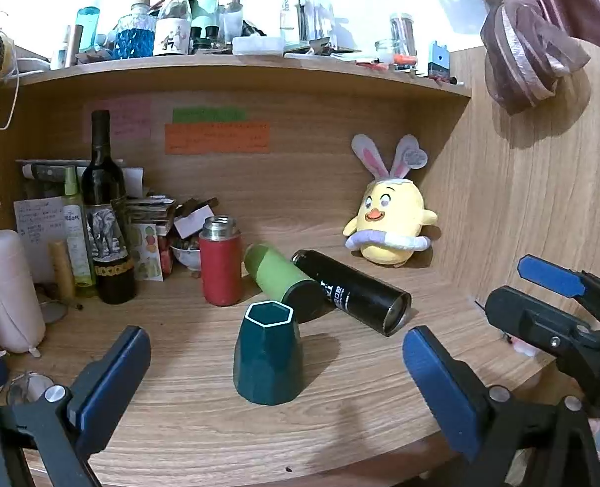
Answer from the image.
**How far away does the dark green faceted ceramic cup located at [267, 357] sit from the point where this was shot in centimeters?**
26.0cm

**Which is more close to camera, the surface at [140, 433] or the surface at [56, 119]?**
The surface at [140, 433]

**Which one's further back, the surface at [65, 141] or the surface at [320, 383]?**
The surface at [65, 141]

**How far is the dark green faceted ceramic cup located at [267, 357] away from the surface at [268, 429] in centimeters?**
7.1cm

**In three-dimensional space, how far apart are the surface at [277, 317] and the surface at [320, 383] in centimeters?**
9.3cm

